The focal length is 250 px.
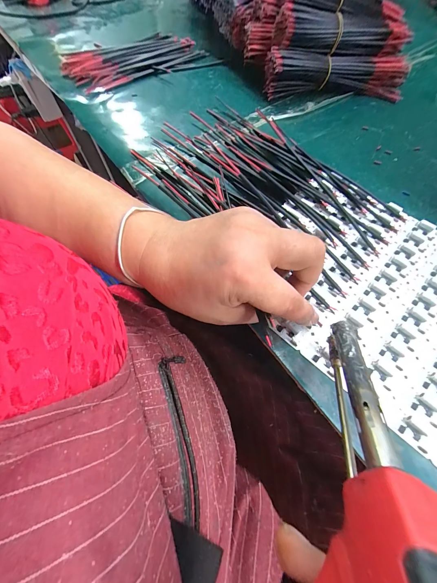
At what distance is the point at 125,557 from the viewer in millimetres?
107

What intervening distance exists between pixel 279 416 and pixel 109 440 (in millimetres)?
208

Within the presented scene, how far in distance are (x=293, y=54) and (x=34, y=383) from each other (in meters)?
0.46

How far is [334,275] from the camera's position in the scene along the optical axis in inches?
9.17

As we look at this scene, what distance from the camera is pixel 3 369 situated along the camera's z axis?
3.83 inches

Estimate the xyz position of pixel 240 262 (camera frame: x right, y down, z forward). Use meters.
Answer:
(0.013, -0.017, 0.148)

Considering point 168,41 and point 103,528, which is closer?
point 103,528

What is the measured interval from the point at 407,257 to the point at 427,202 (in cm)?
8.9

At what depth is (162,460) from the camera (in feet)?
0.56

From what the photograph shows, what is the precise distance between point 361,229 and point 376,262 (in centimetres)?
4.1

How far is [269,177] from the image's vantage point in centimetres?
29.1

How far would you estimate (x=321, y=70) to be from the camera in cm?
35.3

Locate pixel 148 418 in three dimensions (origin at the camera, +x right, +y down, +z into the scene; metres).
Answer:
(-0.050, 0.090, 0.180)

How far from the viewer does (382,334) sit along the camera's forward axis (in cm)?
20.8

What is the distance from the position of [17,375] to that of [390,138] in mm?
447

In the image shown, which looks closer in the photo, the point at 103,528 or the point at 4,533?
the point at 4,533

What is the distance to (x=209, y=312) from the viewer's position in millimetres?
177

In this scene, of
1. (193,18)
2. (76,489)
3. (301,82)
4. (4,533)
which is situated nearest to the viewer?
(4,533)

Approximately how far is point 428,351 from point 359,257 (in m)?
0.10

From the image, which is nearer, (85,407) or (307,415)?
(85,407)

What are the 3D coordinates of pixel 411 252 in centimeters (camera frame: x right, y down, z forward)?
(18.5, -3.8, 24.4)

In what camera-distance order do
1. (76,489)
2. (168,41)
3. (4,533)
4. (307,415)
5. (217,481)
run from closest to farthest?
(4,533) < (76,489) < (217,481) < (307,415) < (168,41)

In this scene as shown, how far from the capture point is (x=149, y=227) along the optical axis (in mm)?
193
